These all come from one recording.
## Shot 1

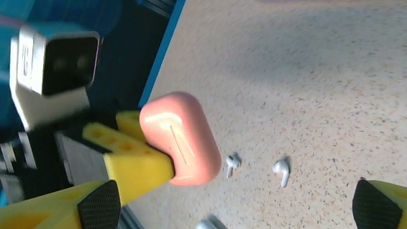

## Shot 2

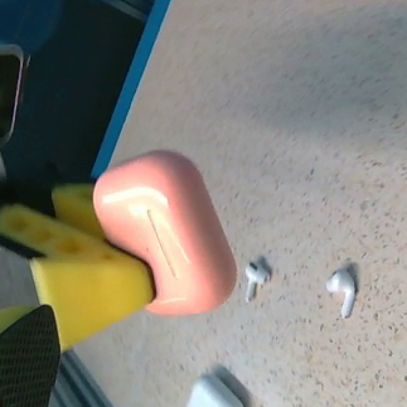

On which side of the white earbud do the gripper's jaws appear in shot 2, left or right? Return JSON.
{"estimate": "left"}

